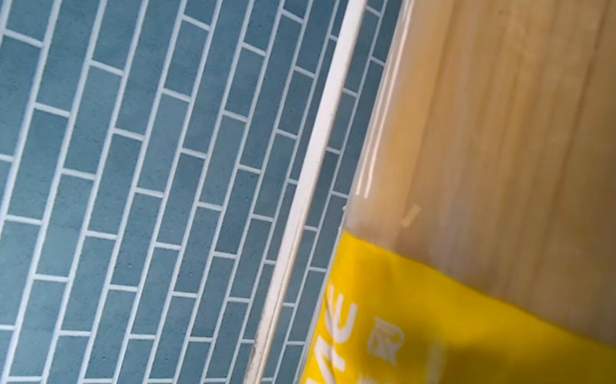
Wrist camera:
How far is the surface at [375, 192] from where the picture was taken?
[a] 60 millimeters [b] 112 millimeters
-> b
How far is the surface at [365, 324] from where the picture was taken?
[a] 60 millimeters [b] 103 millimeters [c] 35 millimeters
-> b
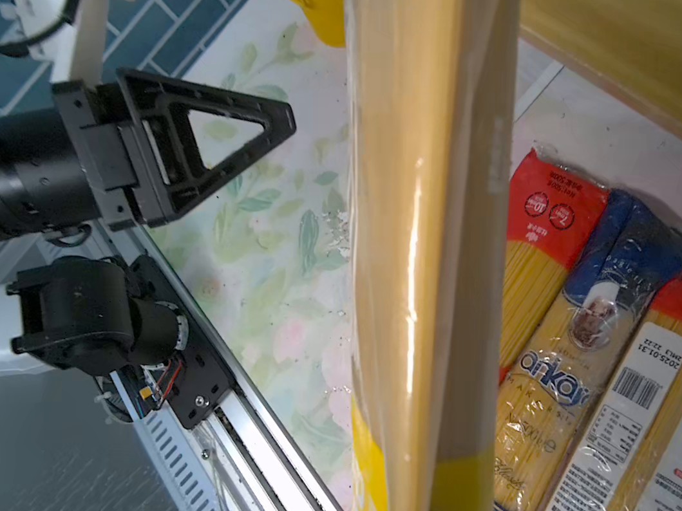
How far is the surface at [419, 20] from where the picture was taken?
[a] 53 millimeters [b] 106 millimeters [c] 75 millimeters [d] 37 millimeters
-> c
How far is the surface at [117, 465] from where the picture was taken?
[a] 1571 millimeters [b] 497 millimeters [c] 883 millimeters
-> b
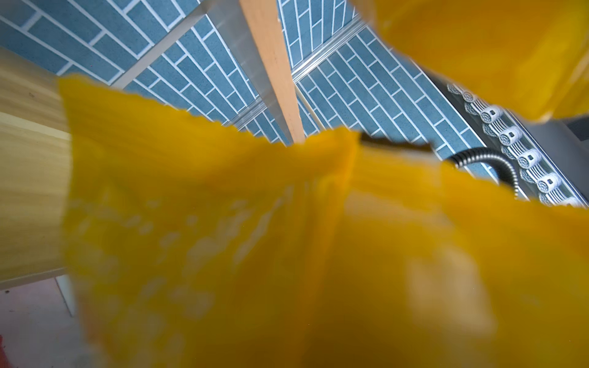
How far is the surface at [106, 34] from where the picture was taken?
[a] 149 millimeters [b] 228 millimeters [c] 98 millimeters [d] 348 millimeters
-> d
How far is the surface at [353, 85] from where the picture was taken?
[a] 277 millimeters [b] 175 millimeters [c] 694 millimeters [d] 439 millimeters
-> c
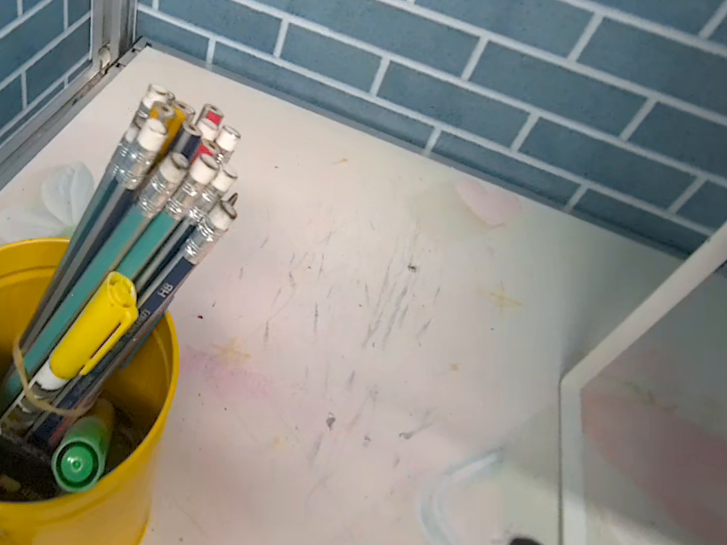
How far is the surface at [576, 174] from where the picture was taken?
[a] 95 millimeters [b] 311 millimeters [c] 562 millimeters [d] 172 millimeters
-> c
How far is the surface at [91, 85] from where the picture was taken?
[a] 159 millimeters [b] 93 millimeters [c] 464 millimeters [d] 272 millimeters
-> c
